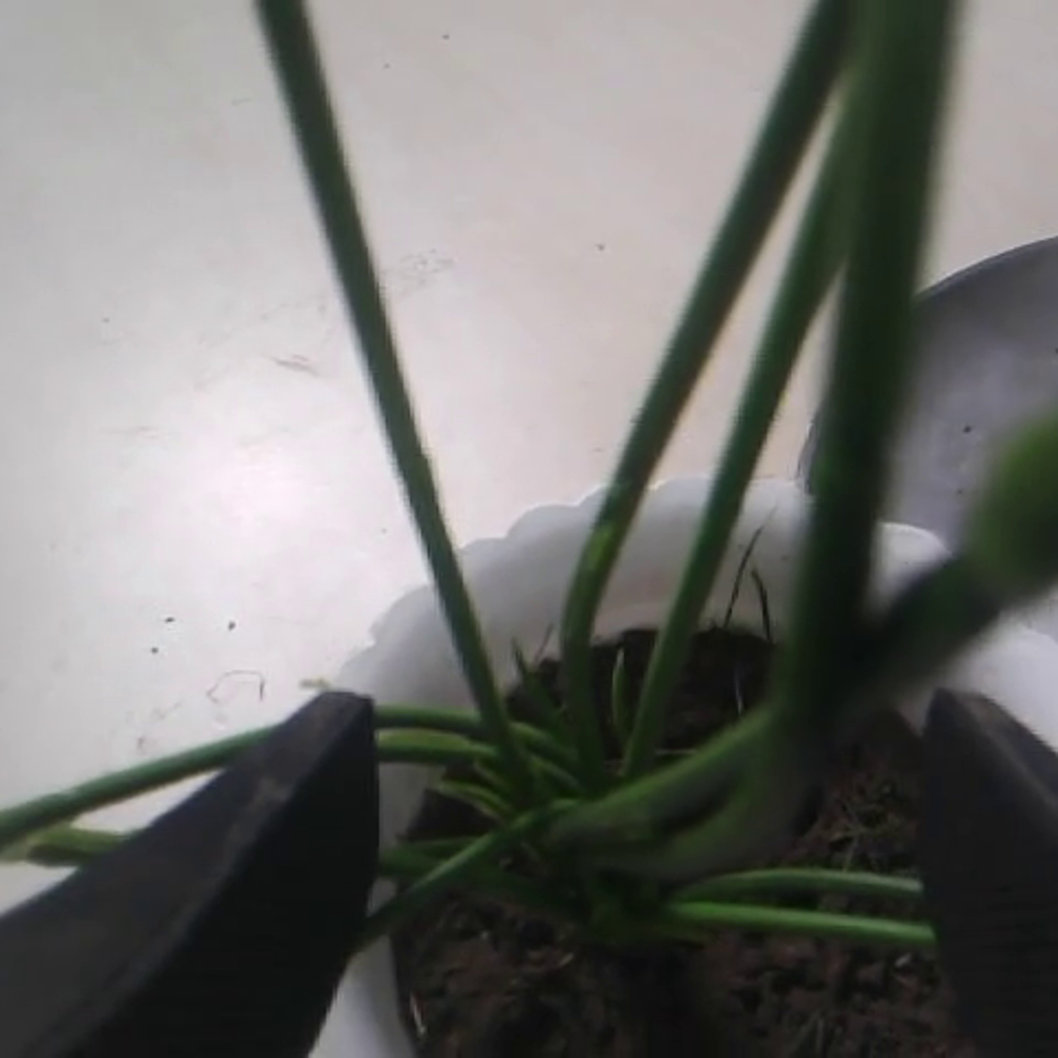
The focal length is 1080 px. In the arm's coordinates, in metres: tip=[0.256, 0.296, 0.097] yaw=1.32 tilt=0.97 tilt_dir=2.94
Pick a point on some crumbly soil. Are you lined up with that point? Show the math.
Crumbly soil: at (838, 948)
Spot straight below the gripper: (670, 903)
Error right in the picture ≈ 0.026 m
Error up in the picture ≈ -0.006 m
Picture right, in the arm's axes = (cos(yaw), sin(yaw)) = (cos(1.32), sin(1.32)) = (0.248, 0.969)
Picture up, in the arm's axes = (-sin(yaw), cos(yaw)) = (-0.969, 0.248)
Move = error right × picture right + error up × picture up = 0.026 × (0.248, 0.969) + (-0.006) × (-0.969, 0.248) = (0.012, 0.024) m
Target = tip + move = (0.256, 0.296) + (0.012, 0.024) = (0.268, 0.320) m
Length of the move = √(0.012² + 0.024²) = 0.027 m
Lined up (within 0.02 m)? 0.027 ≥ 0.02, so no
